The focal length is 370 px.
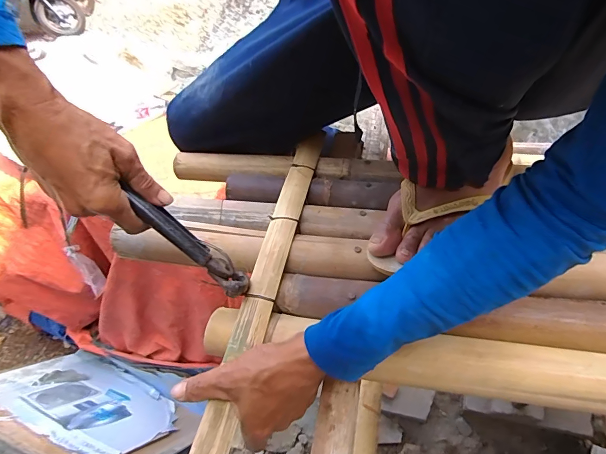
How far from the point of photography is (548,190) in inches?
9.13

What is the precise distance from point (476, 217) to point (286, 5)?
0.377 m

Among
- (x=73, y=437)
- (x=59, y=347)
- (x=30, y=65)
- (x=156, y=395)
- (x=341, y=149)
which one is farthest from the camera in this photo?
(x=59, y=347)

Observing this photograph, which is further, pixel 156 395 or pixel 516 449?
pixel 156 395

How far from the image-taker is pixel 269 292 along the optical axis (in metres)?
0.403

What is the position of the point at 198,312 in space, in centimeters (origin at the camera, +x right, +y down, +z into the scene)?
(-39.9, 33.4, 148.5)

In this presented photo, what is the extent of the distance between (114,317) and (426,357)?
1.590 metres

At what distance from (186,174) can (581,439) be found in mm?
2119

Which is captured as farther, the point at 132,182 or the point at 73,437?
the point at 73,437

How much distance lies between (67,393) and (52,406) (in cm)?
12.4

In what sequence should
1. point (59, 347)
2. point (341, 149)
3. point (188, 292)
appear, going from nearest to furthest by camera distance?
point (341, 149) → point (188, 292) → point (59, 347)

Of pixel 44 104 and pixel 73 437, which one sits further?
pixel 73 437

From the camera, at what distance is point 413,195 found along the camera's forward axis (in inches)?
16.12

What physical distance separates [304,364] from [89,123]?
274mm

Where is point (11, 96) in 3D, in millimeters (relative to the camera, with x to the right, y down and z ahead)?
(-212, -96, 305)

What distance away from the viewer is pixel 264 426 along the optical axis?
0.330m

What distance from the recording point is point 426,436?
69.56 inches

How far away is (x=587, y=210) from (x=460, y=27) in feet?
0.462

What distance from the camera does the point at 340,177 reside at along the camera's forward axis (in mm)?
526

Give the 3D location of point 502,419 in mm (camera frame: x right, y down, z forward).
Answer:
(984, 949, 1671)

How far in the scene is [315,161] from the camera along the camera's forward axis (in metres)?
0.540

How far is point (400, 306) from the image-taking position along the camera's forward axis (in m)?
0.275

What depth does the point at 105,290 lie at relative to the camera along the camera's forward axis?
146.0cm
